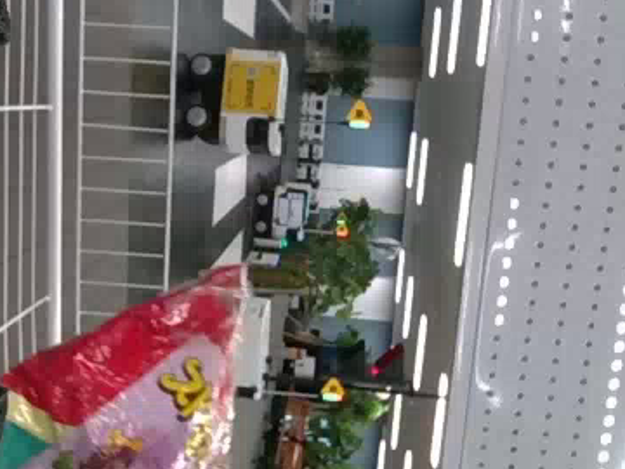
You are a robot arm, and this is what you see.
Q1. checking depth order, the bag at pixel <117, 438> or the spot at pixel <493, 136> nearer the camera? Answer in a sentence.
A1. The bag at pixel <117, 438> is nearer.

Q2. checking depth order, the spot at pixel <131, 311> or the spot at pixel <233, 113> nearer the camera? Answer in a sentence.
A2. The spot at pixel <131, 311> is nearer.

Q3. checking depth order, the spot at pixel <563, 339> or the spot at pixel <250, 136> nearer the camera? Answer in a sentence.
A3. The spot at pixel <563, 339> is nearer.

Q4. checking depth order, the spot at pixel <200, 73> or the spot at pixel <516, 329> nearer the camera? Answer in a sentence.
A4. The spot at pixel <516, 329> is nearer.

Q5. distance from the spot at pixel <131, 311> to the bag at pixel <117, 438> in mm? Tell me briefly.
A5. roughly 62 millimetres

